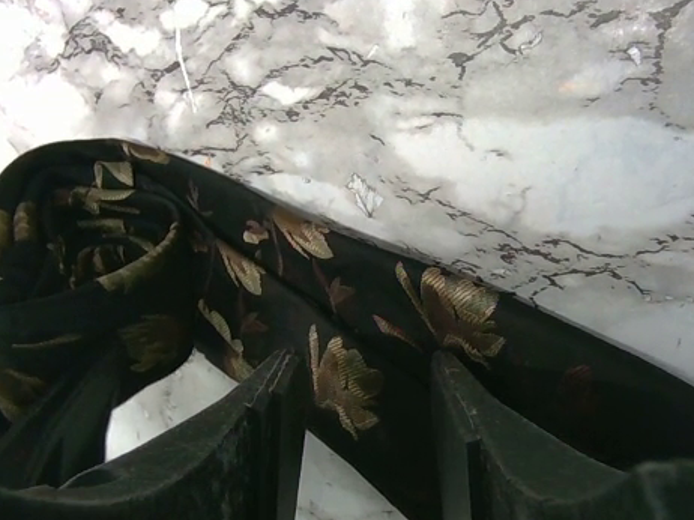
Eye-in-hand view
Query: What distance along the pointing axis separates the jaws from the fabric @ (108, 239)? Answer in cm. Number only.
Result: 5.7
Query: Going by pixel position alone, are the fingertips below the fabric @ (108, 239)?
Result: yes
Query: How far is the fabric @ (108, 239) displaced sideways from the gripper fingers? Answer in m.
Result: left by 0.087
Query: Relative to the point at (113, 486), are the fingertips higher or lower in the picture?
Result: higher
